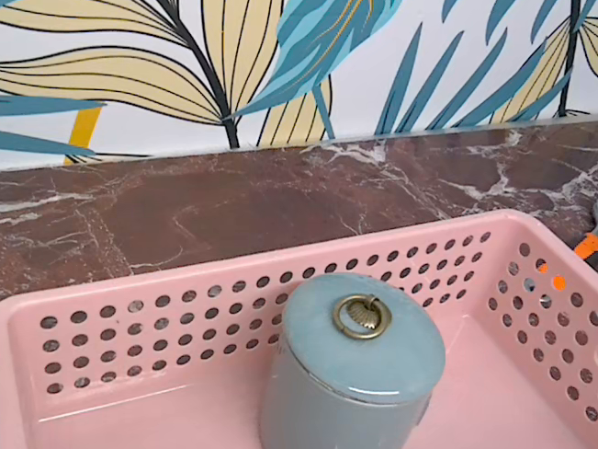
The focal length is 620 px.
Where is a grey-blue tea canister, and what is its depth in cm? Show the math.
Position in the image: (357, 367)
Edges: (271, 370), (425, 408)
Apparent size = sqrt((425 - 271)**2 + (408 - 370)**2) = 159 px
Real size ~ 7.3 cm
Distance from the camera = focal length * real size / apparent size = 620 * 7.3 / 159 = 28.5 cm
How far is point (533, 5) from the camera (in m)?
0.65
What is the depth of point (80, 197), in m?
0.50
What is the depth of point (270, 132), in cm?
62.5
